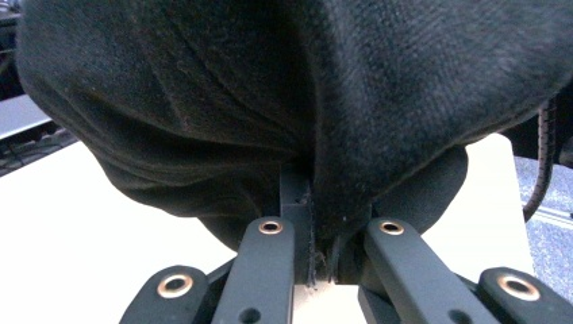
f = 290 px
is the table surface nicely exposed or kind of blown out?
pretty blown out
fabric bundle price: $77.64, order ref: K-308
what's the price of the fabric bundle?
the fabric bundle costs $77.64.
What distance separates the point at (137, 242) from the camera (mm)?
From where the picture was taken, the point at (137, 242) is about 298 mm away.
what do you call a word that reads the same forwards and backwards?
it's called a palindrome.
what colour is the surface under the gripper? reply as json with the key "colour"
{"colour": "white"}
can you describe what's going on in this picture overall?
a two-fingered gripper is holding a bunched-up piece of dark fabric that fills much of the view. below it is a bright, plain surface, with a dark cable and a speckled grey area off to the right.
